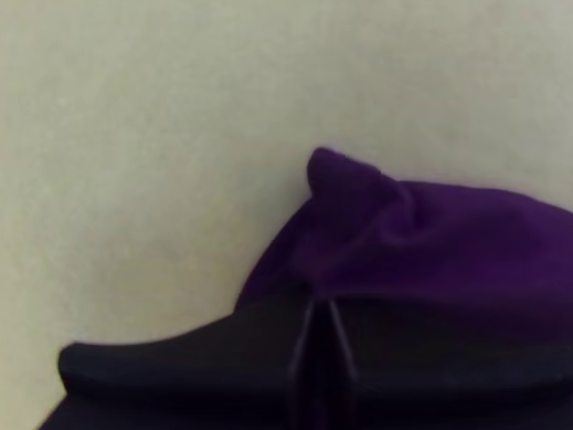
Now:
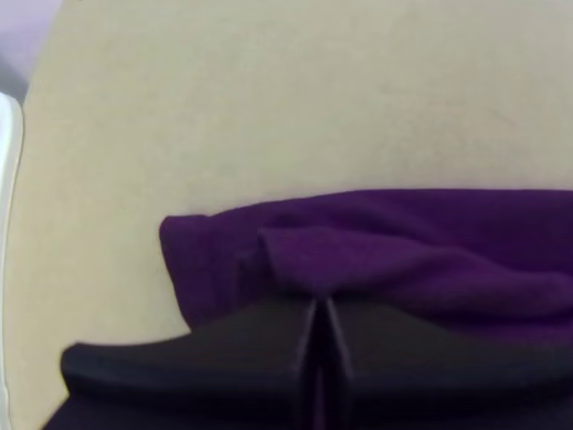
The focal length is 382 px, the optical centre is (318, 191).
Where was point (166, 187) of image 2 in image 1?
[59, 259]
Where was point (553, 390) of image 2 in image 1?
on the gripper
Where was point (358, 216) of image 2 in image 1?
hidden
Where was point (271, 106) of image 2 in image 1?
[247, 132]
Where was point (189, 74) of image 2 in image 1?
[111, 47]
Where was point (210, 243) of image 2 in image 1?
hidden
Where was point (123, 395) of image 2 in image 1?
on the gripper
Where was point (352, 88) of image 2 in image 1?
[394, 120]
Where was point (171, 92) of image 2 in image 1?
[77, 77]
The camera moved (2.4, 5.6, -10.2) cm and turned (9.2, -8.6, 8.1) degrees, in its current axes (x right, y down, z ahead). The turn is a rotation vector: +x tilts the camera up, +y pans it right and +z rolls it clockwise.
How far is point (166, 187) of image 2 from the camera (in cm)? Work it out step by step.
In image 1: (59, 259)
Lens distortion: too large to triangulate
Depth: about 21.7 cm
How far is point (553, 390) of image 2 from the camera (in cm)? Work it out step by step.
In image 1: it moves with the camera, so can't triangulate
Depth: about 3.8 cm
